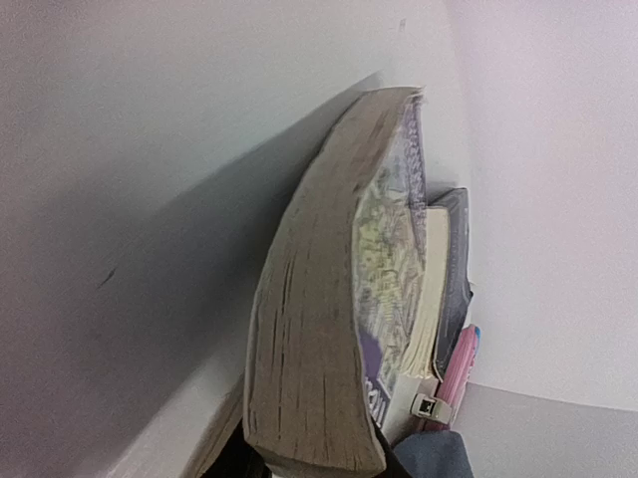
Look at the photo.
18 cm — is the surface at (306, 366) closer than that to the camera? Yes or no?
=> yes
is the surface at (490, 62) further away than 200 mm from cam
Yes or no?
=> yes
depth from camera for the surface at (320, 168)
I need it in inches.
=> 5.0 in
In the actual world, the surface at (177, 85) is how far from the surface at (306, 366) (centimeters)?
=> 8.8 cm
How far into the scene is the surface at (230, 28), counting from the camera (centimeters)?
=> 10.4 cm
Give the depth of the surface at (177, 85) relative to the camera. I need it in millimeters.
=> 93 mm
